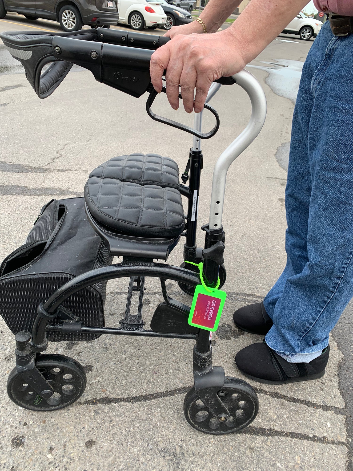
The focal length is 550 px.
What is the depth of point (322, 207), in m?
1.292
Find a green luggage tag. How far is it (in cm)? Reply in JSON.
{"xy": [206, 304], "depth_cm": 124.5}
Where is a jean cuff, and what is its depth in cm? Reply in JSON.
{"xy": [299, 356], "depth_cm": 154.5}
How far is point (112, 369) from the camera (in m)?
1.590
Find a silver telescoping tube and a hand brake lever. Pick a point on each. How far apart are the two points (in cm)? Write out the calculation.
Silver telescoping tube: at (236, 143), depth ≈ 112.7 cm
Hand brake lever: at (178, 124), depth ≈ 118.2 cm
Offset across the image ≈ 12.8 cm
Depth offset = 118.2 - 112.7 = 5.5 cm
Distance = √(offset across the image² + depth offset²) = √(12.8² + 5.5²) = 13.9 cm
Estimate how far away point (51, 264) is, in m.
1.368
